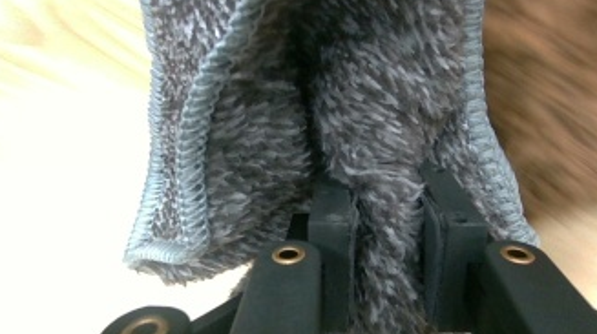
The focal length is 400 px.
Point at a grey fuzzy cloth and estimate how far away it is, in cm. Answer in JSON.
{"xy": [316, 42], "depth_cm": 8.8}
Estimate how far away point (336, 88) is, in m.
0.087
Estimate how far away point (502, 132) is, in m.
0.191
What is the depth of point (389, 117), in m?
0.087
